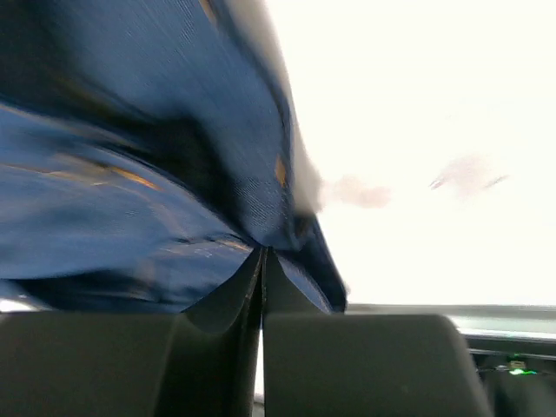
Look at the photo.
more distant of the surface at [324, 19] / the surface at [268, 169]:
the surface at [268, 169]
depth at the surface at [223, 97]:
127 millimetres
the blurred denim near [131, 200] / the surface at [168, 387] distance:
163 millimetres
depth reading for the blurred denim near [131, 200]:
179 millimetres
